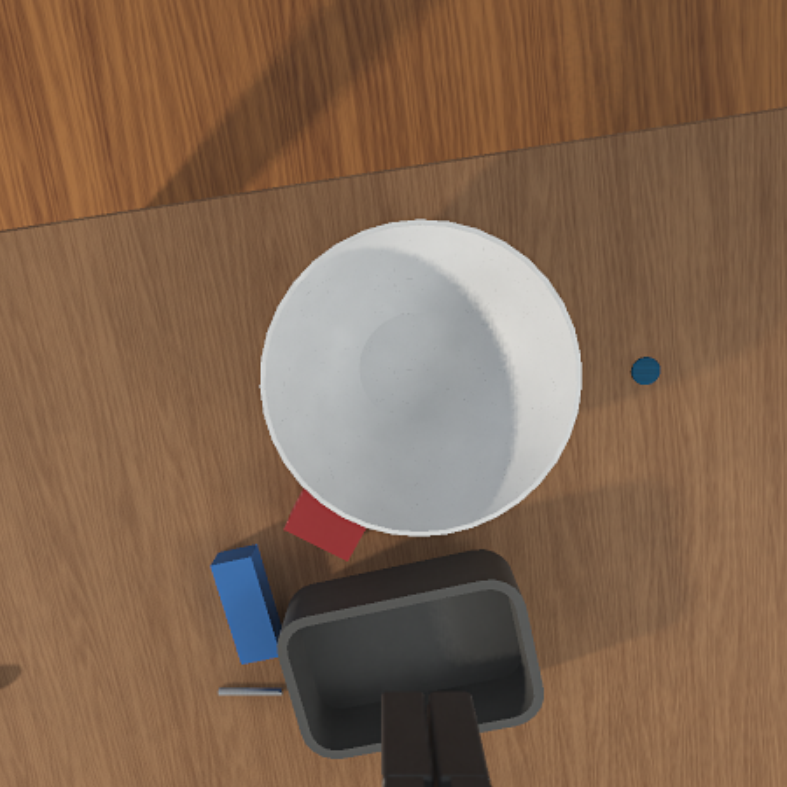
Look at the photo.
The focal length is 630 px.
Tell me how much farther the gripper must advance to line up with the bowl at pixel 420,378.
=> Approximately 33.8 centimeters.
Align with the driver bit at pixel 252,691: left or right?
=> Should be left.
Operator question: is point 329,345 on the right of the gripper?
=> no
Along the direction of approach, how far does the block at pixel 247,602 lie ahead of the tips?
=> Still 31.8 centimeters.
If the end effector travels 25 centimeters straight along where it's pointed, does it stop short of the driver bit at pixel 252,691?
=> yes
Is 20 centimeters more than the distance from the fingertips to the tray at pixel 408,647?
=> no
